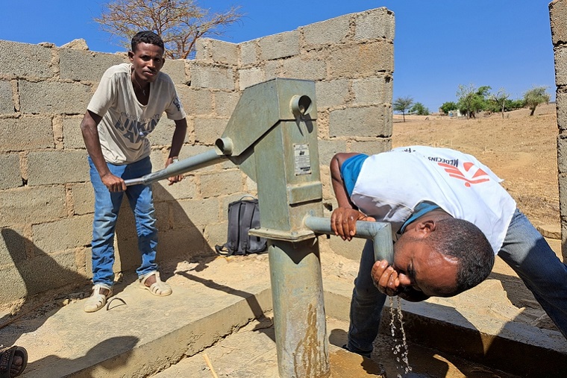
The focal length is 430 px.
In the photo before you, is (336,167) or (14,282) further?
(14,282)

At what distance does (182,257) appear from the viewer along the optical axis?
15.0ft

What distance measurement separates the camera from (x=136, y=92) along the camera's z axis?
3.23 metres

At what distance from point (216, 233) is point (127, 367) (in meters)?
2.45

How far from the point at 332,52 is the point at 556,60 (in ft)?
6.51

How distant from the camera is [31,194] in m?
3.49

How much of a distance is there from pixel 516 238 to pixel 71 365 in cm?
236

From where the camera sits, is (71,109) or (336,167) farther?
(71,109)

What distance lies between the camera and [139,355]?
2588mm

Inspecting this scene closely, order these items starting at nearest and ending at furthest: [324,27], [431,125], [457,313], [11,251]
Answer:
[457,313] → [11,251] → [324,27] → [431,125]

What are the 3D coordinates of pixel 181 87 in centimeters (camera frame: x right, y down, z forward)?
(-106, -106, 454)

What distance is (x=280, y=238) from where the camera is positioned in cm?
171

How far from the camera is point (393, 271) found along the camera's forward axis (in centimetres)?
148

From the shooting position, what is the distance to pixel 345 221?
1.56 metres

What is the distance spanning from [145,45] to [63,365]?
2095 millimetres

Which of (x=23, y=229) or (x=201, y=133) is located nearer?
(x=23, y=229)

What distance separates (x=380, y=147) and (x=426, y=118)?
115ft

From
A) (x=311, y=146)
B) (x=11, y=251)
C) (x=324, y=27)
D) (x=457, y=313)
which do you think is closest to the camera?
(x=311, y=146)

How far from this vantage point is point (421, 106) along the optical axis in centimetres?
4959

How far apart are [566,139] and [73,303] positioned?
402cm

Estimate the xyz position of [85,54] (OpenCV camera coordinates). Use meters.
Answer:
(-1.74, -1.18, 3.82)

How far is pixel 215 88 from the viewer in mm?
4855

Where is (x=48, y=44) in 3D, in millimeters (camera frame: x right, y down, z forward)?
(-1929, -1190, 3576)
